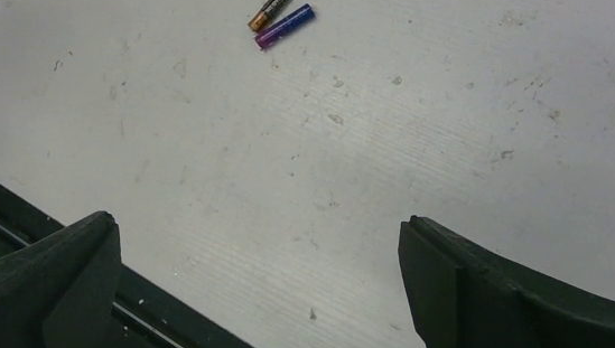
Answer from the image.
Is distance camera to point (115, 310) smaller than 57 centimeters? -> Yes.
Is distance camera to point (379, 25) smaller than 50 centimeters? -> Yes.
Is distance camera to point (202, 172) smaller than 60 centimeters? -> Yes.
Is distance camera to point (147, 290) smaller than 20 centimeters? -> No.
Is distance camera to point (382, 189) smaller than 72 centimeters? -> Yes.
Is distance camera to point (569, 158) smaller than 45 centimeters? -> Yes.
